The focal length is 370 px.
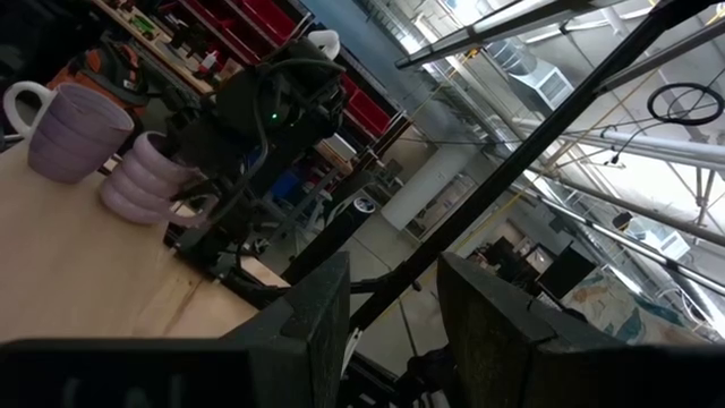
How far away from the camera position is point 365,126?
4.231 m

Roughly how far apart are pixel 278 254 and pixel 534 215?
376.0cm

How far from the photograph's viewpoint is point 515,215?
17.373ft

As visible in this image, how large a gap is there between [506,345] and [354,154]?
2719 mm

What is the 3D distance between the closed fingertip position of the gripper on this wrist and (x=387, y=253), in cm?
509.8

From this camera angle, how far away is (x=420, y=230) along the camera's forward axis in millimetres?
5287

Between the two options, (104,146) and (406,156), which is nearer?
(104,146)

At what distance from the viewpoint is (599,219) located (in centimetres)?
458.2

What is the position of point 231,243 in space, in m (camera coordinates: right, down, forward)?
(-0.282, 0.076, 0.777)

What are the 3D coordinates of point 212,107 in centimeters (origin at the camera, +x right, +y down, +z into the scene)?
(-17.0, -11.2, 40.7)

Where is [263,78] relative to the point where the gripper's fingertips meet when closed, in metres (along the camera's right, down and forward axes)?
(-0.120, -0.158, 0.286)

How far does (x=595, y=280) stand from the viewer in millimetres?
2589

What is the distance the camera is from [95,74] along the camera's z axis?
7.501ft

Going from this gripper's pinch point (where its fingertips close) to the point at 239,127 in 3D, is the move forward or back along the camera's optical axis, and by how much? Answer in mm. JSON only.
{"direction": "forward", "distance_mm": 291}

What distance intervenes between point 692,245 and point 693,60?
87.63 inches

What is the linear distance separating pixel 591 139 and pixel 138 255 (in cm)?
402.4

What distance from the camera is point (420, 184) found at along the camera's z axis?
16.904 feet

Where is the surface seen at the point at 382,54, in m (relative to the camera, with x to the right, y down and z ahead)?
(0.226, -1.975, 4.744)

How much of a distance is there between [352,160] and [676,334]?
7.294ft

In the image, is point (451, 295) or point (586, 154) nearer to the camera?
point (451, 295)

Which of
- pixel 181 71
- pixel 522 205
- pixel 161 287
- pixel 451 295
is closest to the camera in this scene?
pixel 451 295

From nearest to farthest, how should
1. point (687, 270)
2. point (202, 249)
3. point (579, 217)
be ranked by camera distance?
point (202, 249) < point (687, 270) < point (579, 217)

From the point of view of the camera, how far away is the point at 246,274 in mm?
833

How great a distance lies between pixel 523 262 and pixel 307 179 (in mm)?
3451

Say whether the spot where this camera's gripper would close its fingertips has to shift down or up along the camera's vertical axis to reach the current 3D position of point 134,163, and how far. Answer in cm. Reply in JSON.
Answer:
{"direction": "up", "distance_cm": 7.3}

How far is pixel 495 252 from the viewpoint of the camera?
5.295m

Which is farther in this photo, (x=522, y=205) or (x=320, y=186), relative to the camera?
(x=522, y=205)
